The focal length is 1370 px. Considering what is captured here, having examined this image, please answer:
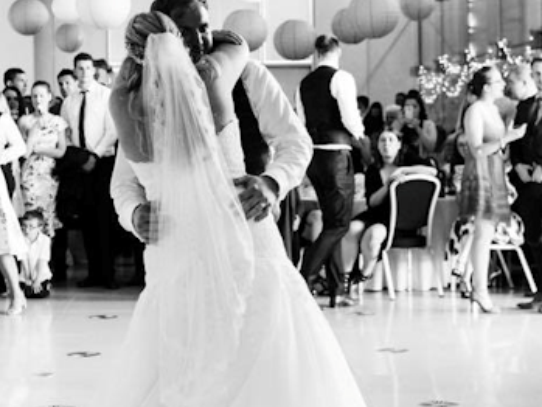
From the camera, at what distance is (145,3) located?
18.5 m

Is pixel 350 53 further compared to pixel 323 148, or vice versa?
pixel 350 53

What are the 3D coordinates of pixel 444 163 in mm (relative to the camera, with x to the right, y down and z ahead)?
(1361, -309, 10826)

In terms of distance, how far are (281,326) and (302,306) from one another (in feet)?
0.33

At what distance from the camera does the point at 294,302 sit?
11.4ft

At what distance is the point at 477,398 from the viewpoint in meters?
6.00

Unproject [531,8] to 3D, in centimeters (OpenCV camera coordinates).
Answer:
(245, -183, 1306)

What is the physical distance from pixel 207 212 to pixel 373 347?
4.34 metres

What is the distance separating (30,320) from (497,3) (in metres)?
7.43

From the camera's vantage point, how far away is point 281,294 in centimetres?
345

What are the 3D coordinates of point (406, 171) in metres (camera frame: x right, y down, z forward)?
(0.98, -0.23, 10.01)

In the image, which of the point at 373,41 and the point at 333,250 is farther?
the point at 373,41

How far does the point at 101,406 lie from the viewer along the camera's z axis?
354 cm

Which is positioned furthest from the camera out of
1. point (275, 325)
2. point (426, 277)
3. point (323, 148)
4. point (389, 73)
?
point (389, 73)

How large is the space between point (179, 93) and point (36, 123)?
23.3ft

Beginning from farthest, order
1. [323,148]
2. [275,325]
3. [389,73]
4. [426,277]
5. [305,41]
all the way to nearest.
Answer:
1. [389,73]
2. [305,41]
3. [426,277]
4. [323,148]
5. [275,325]

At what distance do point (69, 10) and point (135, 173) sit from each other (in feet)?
40.8

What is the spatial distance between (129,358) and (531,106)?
6484mm

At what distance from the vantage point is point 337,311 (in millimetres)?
9349

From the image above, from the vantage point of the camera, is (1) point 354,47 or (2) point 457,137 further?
(1) point 354,47

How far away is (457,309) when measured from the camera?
9.47 m

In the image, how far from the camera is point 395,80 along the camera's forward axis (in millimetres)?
18635

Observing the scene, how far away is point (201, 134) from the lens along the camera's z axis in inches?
134
